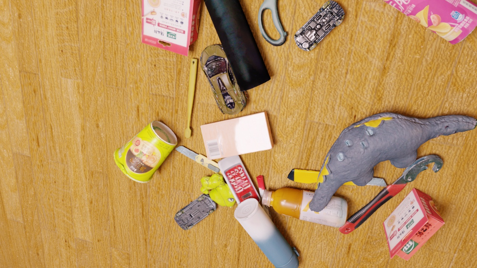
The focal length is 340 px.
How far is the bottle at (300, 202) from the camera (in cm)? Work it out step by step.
Opposite edges: (262, 197), (347, 214)
Physical size parallel to the image plane ≈ 19.8 cm
Size in pixels = √((347 − 262)² + (214 − 197)²) = 87 px
Depth = focal length × physical size ÷ size in pixels = 340 × 19.8 ÷ 87 = 77.4 cm
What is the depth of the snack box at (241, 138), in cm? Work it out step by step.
Opposite edges: (204, 144), (270, 129)
Physical size parallel to the image plane ≈ 15.5 cm
Size in pixels = √((270 − 204)² + (144 − 129)²) = 68 px
Depth = focal length × physical size ÷ size in pixels = 340 × 15.5 ÷ 68 = 77.5 cm
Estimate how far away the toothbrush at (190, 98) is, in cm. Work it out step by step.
Opposite edges: (194, 58), (187, 138)
Physical size parallel to the image plane ≈ 18.6 cm
Size in pixels = √((194 − 187)² + (138 − 58)²) = 80 px
Depth = focal length × physical size ÷ size in pixels = 340 × 18.6 ÷ 80 = 79.1 cm
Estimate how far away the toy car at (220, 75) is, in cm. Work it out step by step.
Opposite edges: (205, 47), (238, 113)
Physical size parallel to the image plane ≈ 15.9 cm
Size in pixels = √((238 − 205)² + (113 − 47)²) = 74 px
Depth = focal length × physical size ÷ size in pixels = 340 × 15.9 ÷ 74 = 73.1 cm
